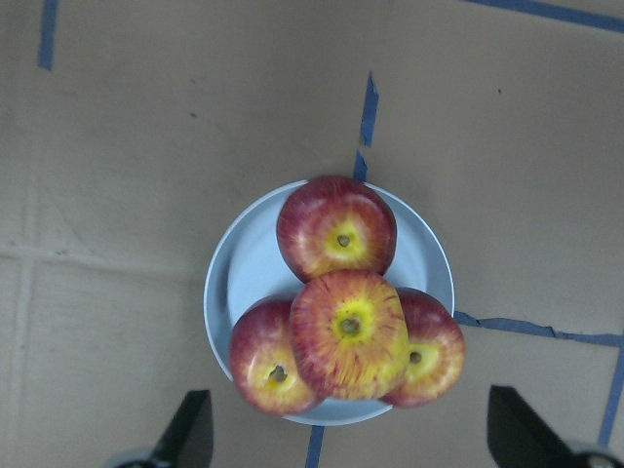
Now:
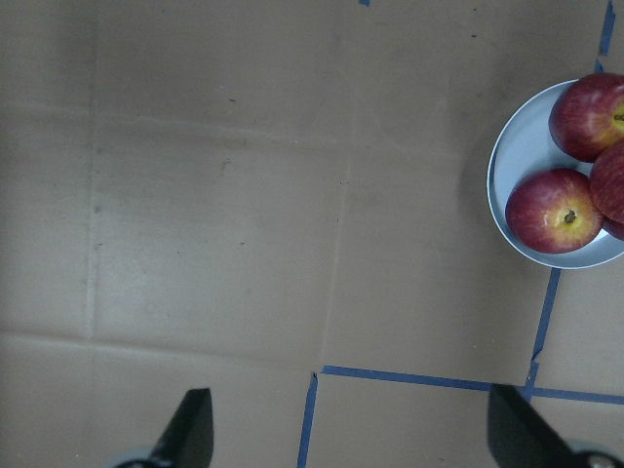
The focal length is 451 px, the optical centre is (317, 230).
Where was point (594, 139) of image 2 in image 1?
[305, 270]
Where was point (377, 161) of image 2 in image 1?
[70, 273]
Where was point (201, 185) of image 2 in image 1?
out of view
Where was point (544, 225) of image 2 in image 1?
[244, 384]
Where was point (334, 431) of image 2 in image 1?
out of view
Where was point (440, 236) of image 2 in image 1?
[160, 374]
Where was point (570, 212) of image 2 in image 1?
[277, 367]
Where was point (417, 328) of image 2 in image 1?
out of view
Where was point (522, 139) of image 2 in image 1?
[260, 251]
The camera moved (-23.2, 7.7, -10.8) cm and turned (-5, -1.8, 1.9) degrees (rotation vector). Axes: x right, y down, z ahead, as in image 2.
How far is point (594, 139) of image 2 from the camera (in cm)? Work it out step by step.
In image 1: (305, 270)
Lens distortion: small
With the camera's turn undone = (305, 270) rotated by (5, 1.8, -1.9) degrees = (320, 231)
Disparity in x = 320 − 594 = -274 px
Pixels from centre = 320 − 317 = 3 px
Depth = (focal length × move right − pixels from centre × move ahead) / disparity = (451 × (-23.2) − 3 × (-10.8)) / (-274) = (-10463.2 − (-32.4)) / (-274) = -10430.8 / (-274) = 38.1 cm
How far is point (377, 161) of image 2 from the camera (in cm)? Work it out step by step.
In image 1: (70, 273)
Lens distortion: small
With the camera's turn undone = (70, 273) rotated by (5, 1.8, -1.9) degrees = (90, 241)
Disparity in x = 90 − 377 = -287 px
Pixels from centre = 90 − 317 = -227 px
Depth = (focal length × move right − pixels from centre × move ahead) / disparity = (451 × (-23.2) − (-227) × (-10.8)) / (-287) = (-10463.2 − 2451.6) / (-287) = -12914.8 / (-287) = 45.0 cm
